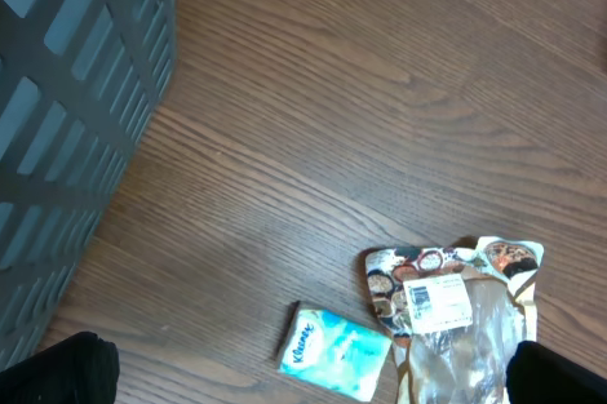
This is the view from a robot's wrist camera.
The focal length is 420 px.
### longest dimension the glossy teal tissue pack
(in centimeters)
7.5

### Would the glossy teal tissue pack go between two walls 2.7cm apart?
Nope

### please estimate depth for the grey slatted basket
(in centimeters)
12.5

